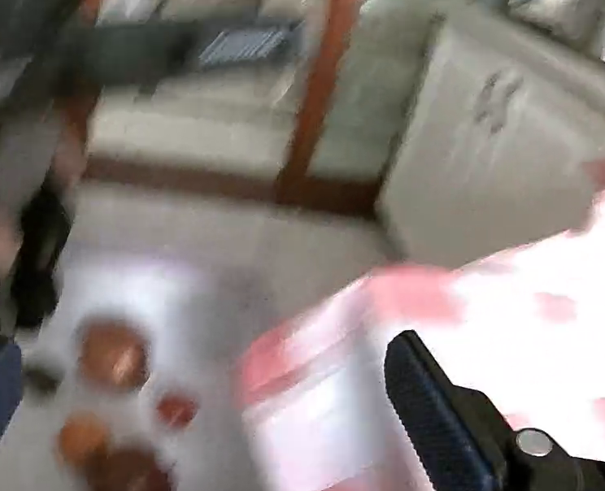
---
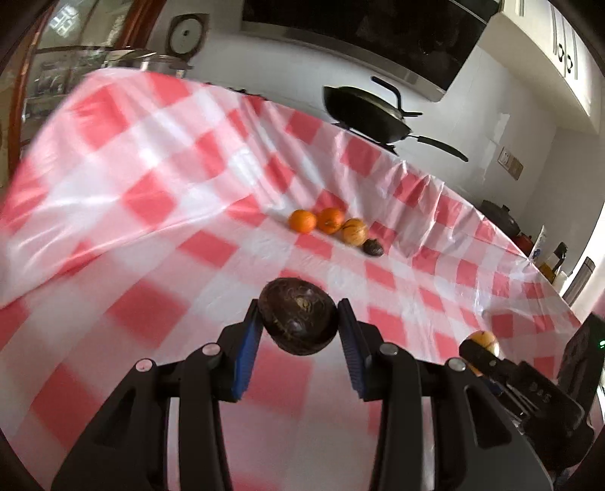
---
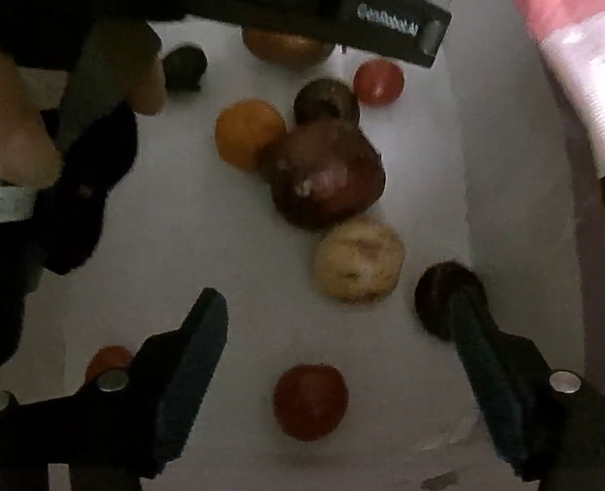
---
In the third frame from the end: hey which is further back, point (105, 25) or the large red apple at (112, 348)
large red apple at (112, 348)
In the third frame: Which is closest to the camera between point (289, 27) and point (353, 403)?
point (289, 27)
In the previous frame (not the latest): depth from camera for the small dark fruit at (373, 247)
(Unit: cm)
39.1
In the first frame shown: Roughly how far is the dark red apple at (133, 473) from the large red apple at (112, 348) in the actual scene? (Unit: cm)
12.0
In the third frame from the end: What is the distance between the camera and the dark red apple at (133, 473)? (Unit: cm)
33.4
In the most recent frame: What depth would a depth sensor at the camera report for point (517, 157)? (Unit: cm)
18.6
